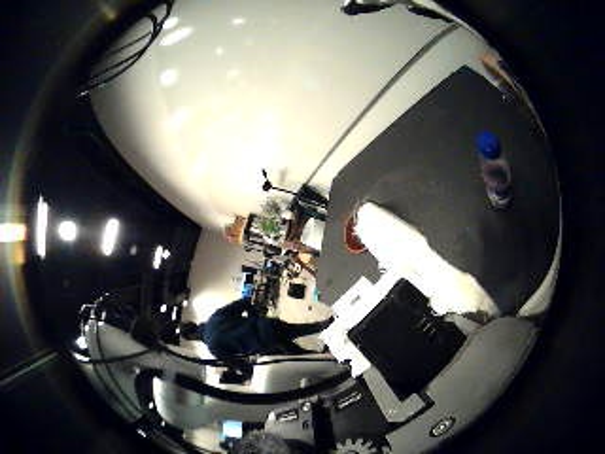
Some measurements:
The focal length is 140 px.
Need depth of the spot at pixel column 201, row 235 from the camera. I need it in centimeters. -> About 564.9 cm
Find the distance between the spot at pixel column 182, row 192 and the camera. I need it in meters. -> About 2.206 m
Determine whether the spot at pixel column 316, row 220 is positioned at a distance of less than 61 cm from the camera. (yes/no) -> No
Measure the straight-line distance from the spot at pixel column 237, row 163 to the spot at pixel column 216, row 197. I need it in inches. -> About 46.7 in
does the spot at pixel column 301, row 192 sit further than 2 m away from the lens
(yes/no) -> No
